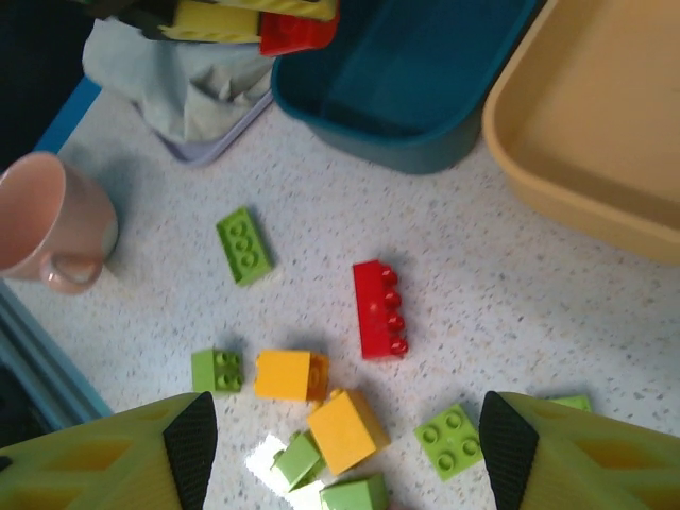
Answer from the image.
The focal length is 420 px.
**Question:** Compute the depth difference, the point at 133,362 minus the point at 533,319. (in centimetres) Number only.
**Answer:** 10.5

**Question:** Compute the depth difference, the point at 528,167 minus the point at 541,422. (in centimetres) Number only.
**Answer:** 21.0

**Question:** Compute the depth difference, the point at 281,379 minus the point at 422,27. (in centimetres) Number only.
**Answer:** -8.2

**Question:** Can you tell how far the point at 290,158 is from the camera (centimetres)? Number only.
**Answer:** 36.8

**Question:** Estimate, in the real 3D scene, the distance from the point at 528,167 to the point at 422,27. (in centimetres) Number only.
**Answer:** 16.5

